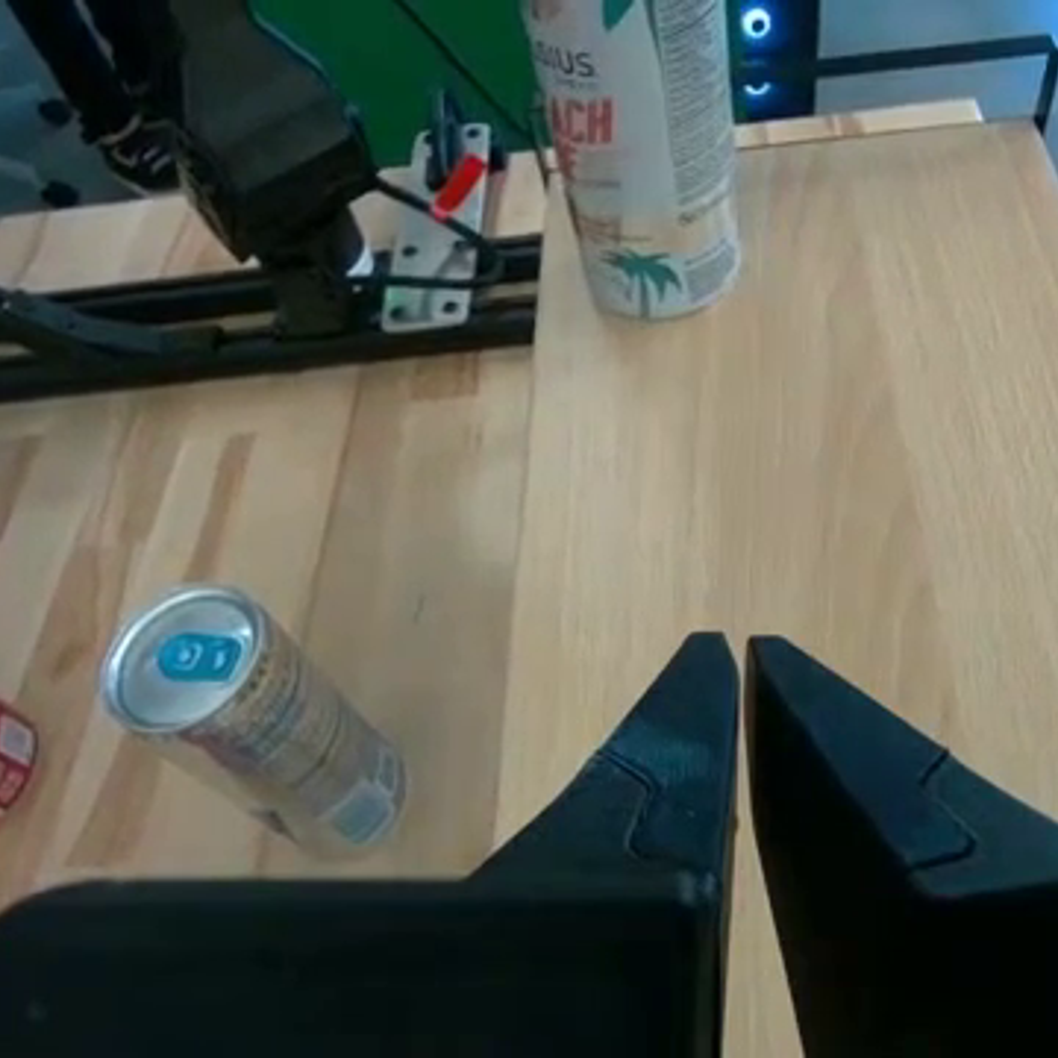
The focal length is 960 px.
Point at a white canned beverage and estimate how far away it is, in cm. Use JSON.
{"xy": [645, 148], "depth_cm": 28.9}
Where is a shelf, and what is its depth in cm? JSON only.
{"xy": [909, 442], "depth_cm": 29.6}
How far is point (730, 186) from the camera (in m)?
0.316
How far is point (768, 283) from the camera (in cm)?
34.3
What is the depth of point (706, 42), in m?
0.272
